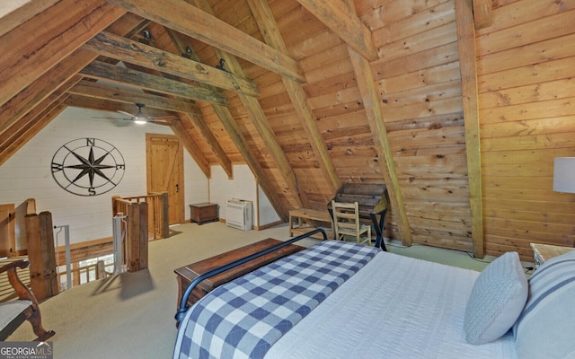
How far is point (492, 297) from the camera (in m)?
1.021
